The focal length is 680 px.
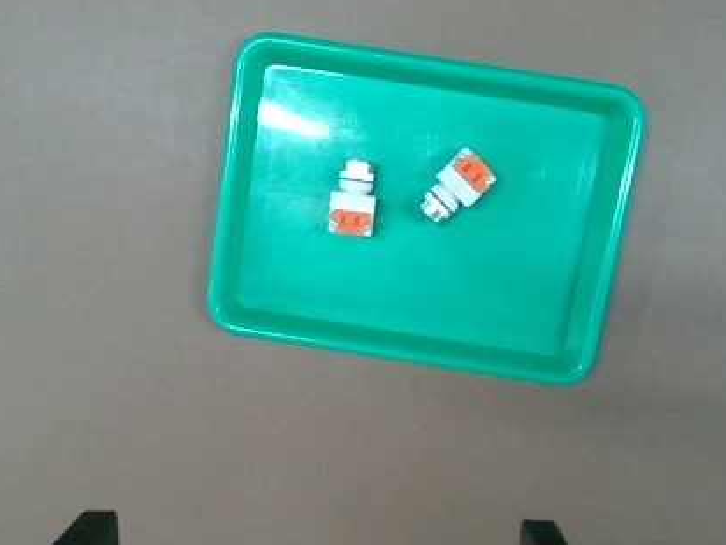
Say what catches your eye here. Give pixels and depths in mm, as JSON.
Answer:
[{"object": "shallow green plastic tray", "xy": [255, 310], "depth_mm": 612}]

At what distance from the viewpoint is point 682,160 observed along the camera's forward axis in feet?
1.912

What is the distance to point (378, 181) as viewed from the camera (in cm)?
59.4

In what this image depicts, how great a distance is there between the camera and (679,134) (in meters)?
0.580

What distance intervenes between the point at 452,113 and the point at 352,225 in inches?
5.08

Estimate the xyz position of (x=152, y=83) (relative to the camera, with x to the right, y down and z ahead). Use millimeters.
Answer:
(-180, -161, 587)

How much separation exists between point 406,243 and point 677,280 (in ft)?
0.788

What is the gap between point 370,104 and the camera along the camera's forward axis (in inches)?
23.02

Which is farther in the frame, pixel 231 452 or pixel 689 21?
pixel 231 452

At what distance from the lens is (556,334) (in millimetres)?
605

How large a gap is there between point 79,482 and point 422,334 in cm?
35.5

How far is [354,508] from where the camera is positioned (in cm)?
63.4

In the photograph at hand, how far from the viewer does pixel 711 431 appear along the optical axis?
0.614 metres

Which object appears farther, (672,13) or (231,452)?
(231,452)

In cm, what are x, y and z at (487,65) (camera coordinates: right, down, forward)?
(10.3, -17.0, 56.9)

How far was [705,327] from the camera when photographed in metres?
0.602

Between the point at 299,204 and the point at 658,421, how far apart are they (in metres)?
0.378
